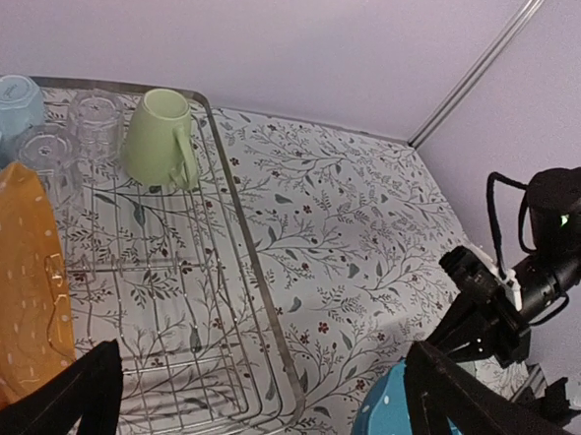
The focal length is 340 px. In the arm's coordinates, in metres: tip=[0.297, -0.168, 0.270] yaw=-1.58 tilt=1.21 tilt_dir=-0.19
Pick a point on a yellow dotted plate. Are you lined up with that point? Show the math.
Yellow dotted plate: pixel (16, 287)
Spot straight below the gripper: (146, 406)
Offset right in the image: about -0.121 m
Offset up in the image: about 0.049 m
Image right, in the arm's axes = (cos(yaw), sin(yaw)) = (cos(-1.58), sin(-1.58)) = (-0.009, -1.000)
Image up, in the arm's axes = (-sin(yaw), cos(yaw)) = (1.000, -0.009)
Move = offset right * image right + offset up * image up = -0.121 * (-0.009, -1.000) + 0.049 * (1.000, -0.009) = (0.050, 0.121) m
New position = tip + move = (0.297, -0.168) + (0.050, 0.121) = (0.347, -0.047) m
Length of the move = sqrt(0.050^2 + 0.121^2) = 0.131 m
Lined up (within 0.02 m)? 0.131 >= 0.02, so no
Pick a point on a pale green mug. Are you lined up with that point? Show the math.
Pale green mug: pixel (158, 140)
Spot straight below the gripper: (146, 406)
Offset right in the image: about -0.052 m (measured in the arm's xy plane; from this camera angle, the point appears right of the landing spot)
Offset up in the image: about 0.260 m
Image right, in the arm's axes = (cos(yaw), sin(yaw)) = (cos(-1.58), sin(-1.58)) = (-0.009, -1.000)
Image up, in the arm's axes = (-sin(yaw), cos(yaw)) = (1.000, -0.009)
Move = offset right * image right + offset up * image up = -0.052 * (-0.009, -1.000) + 0.260 * (1.000, -0.009) = (0.260, 0.050) m
New position = tip + move = (0.297, -0.168) + (0.260, 0.050) = (0.557, -0.118) m
Length of the move = sqrt(0.260^2 + 0.050^2) = 0.265 m
Lined up (within 0.02 m)? 0.265 >= 0.02, so no
